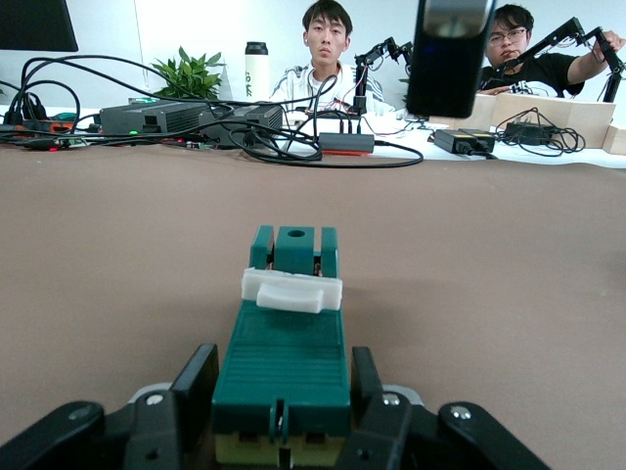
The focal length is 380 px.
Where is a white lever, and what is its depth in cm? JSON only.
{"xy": [292, 291], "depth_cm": 14.1}
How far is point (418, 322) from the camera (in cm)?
20.4
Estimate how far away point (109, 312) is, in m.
0.20
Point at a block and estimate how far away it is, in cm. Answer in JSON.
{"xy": [284, 342], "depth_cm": 13.9}
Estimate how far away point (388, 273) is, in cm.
25.3
